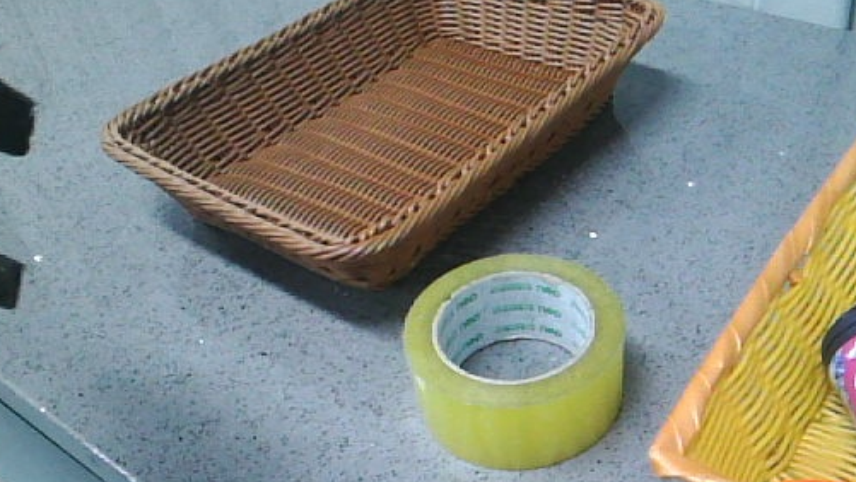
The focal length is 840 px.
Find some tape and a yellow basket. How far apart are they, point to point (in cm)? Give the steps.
Tape: at (533, 421), depth: about 38.9 cm
Yellow basket: at (757, 419), depth: about 37.8 cm
Gap in the image plane: about 10.0 cm
Depth gap = 38.9 - 37.8 = 1.1 cm
Straight-line distance = sqrt(gap in the image plane^2 + depth gap^2) = sqrt(10.0^2 + 1.1^2) = 10.1 cm
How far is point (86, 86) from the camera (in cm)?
72.7
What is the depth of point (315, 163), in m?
0.597
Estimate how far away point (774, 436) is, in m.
0.387
